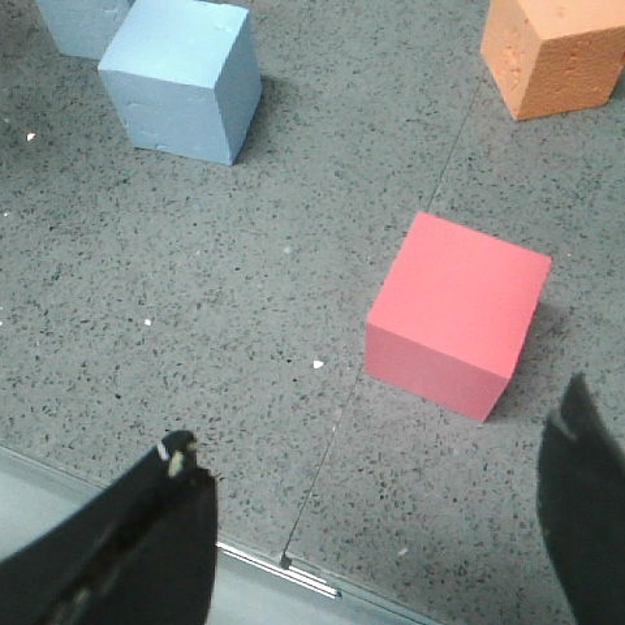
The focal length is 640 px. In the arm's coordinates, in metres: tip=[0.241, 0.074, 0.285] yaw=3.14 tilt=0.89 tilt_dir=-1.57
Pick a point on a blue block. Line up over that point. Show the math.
Blue block: at (179, 70)
Spot straight below the gripper: (378, 588)
Offset right in the picture ≈ -0.093 m
Offset up in the picture ≈ 0.231 m
Picture right, in the arm's axes = (cos(yaw), sin(yaw)) = (cos(3.14), sin(3.14)) = (-1.000, 0.002)
Picture up, in the arm's axes = (-sin(yaw), cos(yaw)) = (-0.002, -1.000)
Move = offset right × picture right + offset up × picture up = -0.093 × (-1.000, 0.002) + 0.231 × (-0.002, -1.000) = (0.093, -0.231) m
Target = tip + move = (0.241, 0.074) + (0.093, -0.231) = (0.334, -0.157) m
Length of the move = √(0.093² + (-0.231)²) = 0.249 m
Lined up already (within 0.02 m)? 0.249 ≥ 0.02, so no
